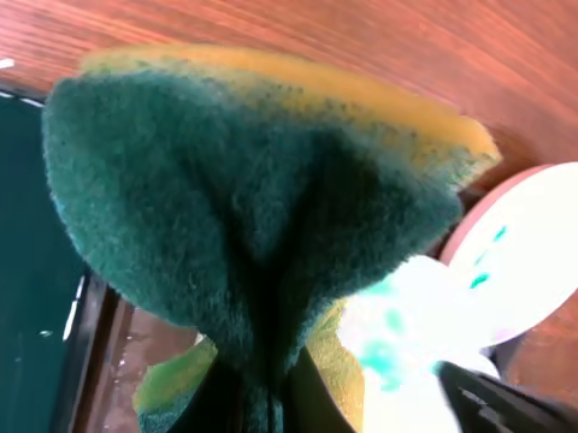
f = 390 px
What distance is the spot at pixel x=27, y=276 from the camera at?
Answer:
roughly 20.3 centimeters
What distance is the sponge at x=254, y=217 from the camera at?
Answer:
roughly 8.2 centimeters
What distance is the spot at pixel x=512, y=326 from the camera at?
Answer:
roughly 39.1 centimeters
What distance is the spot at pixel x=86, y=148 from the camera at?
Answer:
roughly 8.1 centimeters
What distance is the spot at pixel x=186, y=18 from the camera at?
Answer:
roughly 20.0 centimeters
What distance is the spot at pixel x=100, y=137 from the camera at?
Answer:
roughly 8.1 centimeters
